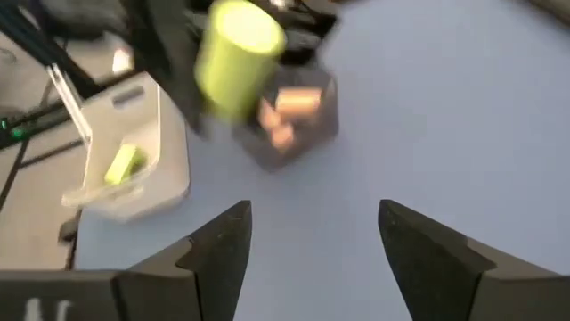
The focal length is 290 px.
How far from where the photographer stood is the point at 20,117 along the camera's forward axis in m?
0.58

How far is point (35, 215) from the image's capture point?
1.72m

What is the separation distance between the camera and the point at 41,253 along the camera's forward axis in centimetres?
154.5

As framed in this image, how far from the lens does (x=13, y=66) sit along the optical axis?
9.087 ft

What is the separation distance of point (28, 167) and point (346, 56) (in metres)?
2.48

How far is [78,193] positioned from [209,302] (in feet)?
1.27

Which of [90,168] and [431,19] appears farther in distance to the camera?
[431,19]

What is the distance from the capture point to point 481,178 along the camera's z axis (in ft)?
0.99

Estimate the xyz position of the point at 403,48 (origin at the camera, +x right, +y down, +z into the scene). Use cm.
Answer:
(17.8, -17.3, 43.7)

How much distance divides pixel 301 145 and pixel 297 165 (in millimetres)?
30

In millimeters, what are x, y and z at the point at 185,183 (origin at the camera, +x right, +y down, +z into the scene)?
(-135, 28, 386)

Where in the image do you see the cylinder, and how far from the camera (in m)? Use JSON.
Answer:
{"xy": [238, 54], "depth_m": 0.129}

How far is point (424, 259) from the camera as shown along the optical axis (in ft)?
0.25

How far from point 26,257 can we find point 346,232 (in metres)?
1.99

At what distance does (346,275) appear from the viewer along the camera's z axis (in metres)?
0.29

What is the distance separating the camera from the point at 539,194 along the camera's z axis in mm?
280

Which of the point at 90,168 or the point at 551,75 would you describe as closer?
the point at 551,75

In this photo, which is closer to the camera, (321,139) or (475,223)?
(475,223)
